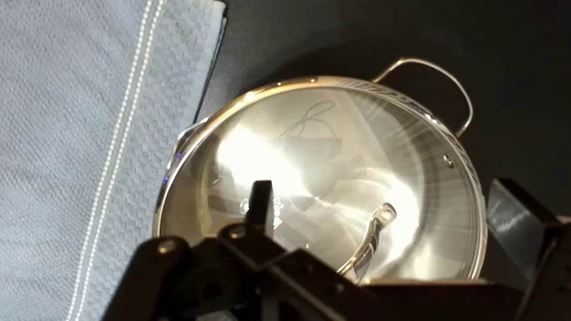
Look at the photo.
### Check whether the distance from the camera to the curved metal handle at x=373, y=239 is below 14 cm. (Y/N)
N

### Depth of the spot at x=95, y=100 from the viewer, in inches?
About 15.4 in

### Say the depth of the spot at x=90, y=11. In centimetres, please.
About 37.0 cm

